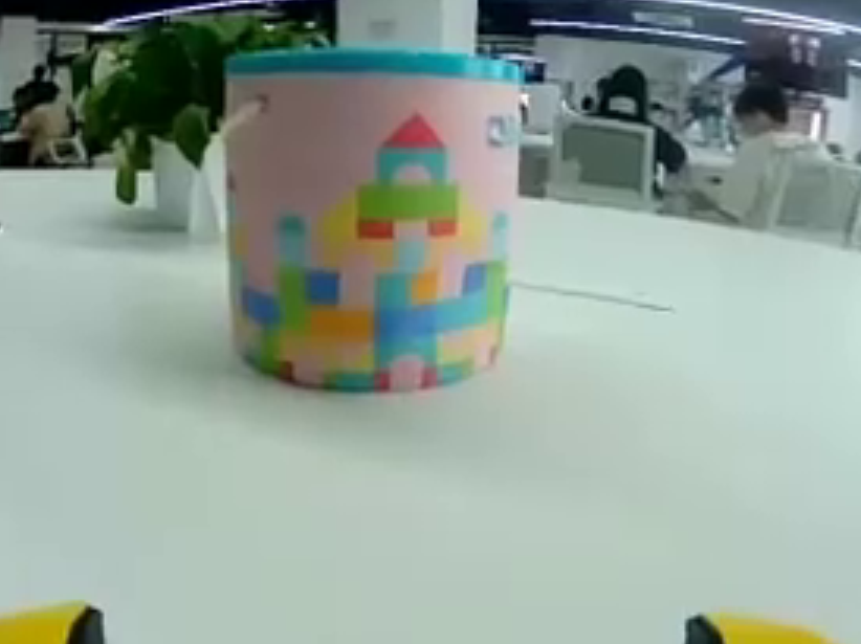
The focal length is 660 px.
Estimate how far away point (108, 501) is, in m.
0.28
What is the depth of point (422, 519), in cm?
28.0
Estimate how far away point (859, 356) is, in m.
0.46
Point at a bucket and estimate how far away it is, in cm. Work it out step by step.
Location: (369, 155)
Edges: (373, 51), (373, 391)
Size in the image = 391 - 51 = 340 px
True size ≈ 19.7 cm
Depth = focal length · true size / size in the image = 660 · 19.7 / 340 = 38.2 cm
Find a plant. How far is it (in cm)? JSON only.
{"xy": [168, 89], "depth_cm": 72.7}
